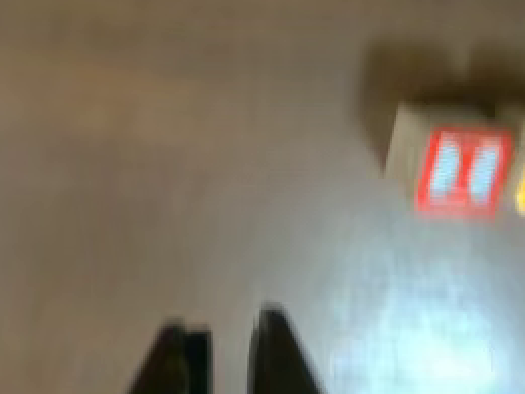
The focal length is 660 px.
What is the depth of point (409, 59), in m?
0.244
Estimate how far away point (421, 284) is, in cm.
27.7
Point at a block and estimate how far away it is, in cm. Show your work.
Pixel: (449, 149)
Edge pixels: (389, 151), (506, 171)
Apparent span = √((506 − 389)² + (171 − 151)²) = 119 px
Physical span ≈ 4.4 cm
Depth = focal length × physical span ÷ apparent span = 660 × 4.4 ÷ 119 = 24.4 cm
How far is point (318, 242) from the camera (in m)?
0.266
